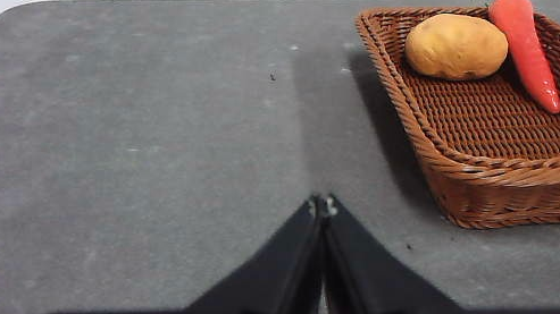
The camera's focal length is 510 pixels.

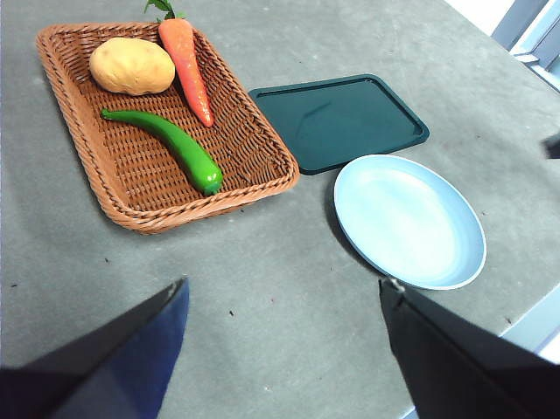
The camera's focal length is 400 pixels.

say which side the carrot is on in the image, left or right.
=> left
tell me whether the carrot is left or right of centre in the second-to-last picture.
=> right
